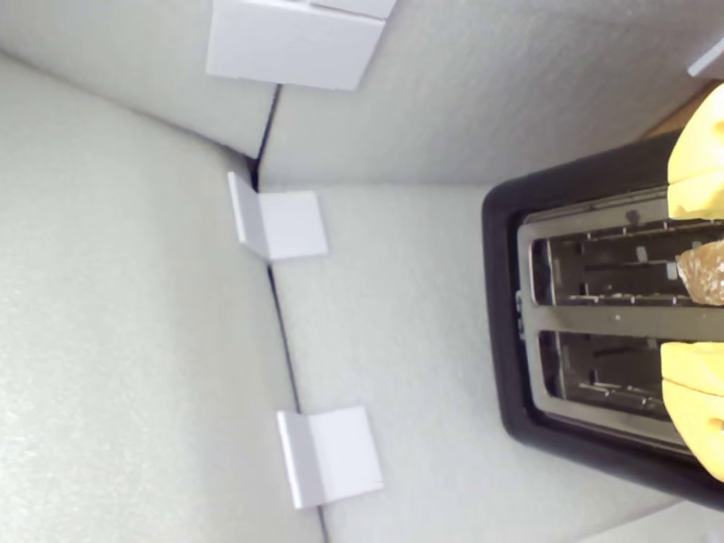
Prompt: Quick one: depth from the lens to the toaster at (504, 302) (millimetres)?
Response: around 488 millimetres

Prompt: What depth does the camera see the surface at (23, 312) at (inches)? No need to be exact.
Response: around 12 inches

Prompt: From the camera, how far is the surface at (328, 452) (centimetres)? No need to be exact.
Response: around 49 centimetres

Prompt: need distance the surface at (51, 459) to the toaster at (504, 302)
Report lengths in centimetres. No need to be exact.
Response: around 35 centimetres

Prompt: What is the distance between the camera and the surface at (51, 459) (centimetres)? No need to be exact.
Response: around 28 centimetres

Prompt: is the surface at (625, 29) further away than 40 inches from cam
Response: no

